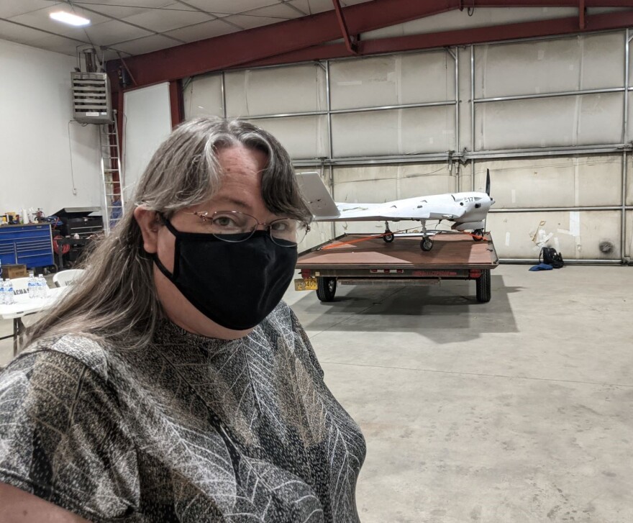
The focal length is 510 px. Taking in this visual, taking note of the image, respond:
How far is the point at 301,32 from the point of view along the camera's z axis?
12.1 m

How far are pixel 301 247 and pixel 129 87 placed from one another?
693 cm

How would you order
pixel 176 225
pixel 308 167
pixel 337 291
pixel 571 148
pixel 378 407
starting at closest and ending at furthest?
pixel 176 225
pixel 378 407
pixel 337 291
pixel 571 148
pixel 308 167

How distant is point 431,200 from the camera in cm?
798

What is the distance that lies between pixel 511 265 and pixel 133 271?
37.6 feet

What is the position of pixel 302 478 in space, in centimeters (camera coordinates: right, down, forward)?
(-3, 48, 113)

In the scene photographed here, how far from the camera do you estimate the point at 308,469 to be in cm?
117

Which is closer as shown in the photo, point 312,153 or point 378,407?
point 378,407

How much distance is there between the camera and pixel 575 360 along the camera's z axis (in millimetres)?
5137

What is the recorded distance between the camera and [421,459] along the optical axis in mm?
3395

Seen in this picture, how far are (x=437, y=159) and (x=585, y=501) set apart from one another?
32.3ft

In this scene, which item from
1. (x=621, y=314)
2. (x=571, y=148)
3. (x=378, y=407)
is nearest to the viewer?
(x=378, y=407)

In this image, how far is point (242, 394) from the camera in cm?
110

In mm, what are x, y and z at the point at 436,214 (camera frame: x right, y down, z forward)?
(1866, -724, 7836)

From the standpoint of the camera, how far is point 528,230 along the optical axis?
1152cm

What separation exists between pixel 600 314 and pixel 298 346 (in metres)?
6.64

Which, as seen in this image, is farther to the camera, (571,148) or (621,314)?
(571,148)

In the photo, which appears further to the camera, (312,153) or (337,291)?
(312,153)

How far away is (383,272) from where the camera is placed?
669 centimetres

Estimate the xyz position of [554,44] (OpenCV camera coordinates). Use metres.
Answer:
(5.12, -4.68, 10.91)

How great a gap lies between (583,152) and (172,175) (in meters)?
11.8

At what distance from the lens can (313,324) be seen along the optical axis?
7.03 meters

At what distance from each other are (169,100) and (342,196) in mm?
5479
